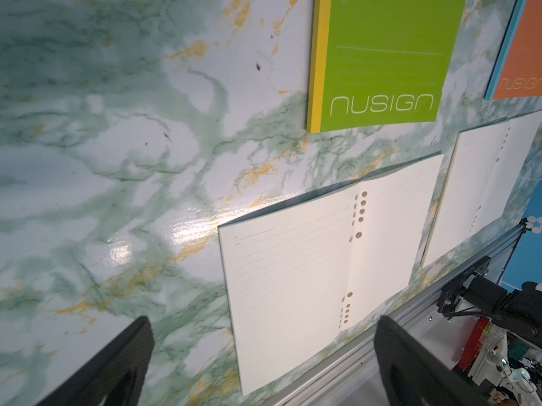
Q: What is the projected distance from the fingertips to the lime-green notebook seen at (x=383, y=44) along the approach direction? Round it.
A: 6in
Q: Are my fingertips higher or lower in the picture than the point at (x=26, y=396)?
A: higher
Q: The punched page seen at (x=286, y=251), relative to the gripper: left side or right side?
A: right
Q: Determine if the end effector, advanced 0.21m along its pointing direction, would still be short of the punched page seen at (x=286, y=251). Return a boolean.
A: false
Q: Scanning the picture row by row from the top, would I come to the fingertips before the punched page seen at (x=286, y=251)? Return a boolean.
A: false
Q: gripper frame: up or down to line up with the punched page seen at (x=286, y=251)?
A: down
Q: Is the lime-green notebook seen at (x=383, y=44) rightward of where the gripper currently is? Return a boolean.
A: true
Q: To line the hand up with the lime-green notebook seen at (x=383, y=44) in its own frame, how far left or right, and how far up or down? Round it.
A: right by 4in / up by 4in
